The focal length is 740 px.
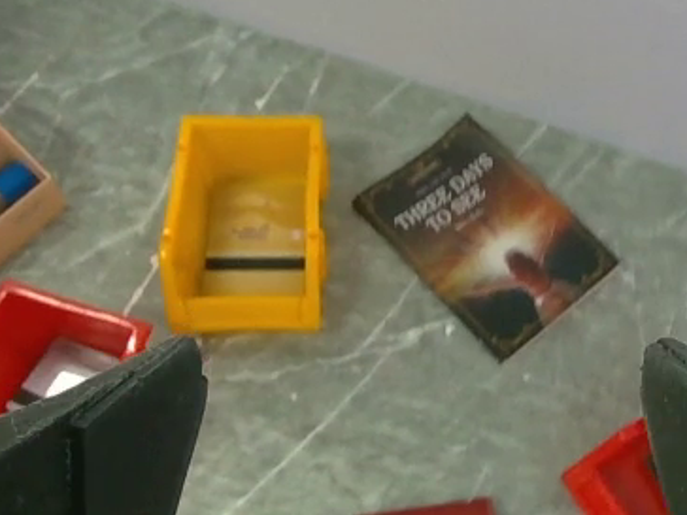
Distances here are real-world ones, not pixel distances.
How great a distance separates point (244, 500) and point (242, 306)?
0.484 ft

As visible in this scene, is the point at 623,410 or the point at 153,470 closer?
the point at 153,470

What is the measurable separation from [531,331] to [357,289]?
15.5 centimetres

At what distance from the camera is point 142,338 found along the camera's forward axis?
55.6cm

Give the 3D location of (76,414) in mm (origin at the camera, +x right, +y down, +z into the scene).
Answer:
(-37, 22, 111)

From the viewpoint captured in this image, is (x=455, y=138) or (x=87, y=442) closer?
(x=87, y=442)

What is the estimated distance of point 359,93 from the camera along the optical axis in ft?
2.516

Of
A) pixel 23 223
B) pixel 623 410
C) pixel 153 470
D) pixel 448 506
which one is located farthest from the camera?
pixel 23 223

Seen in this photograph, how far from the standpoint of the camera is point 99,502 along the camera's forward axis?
111mm

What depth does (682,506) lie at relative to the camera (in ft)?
0.383

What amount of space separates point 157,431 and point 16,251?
607 mm

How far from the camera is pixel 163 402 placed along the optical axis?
0.135 meters

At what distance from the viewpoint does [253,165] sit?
2.254 ft

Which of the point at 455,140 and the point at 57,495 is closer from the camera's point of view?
the point at 57,495

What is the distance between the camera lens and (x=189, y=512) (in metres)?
0.568

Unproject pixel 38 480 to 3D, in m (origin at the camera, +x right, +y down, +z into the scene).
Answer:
(-0.037, 0.027, 0.096)

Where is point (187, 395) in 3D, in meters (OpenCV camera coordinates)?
(-0.030, 0.027, 0.149)

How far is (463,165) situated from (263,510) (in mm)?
353

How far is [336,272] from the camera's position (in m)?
0.664

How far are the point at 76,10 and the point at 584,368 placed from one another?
0.646m

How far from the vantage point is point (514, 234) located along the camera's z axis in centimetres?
66.2

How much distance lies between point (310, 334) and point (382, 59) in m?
0.308

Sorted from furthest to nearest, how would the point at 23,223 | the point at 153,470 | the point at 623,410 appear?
the point at 23,223
the point at 623,410
the point at 153,470
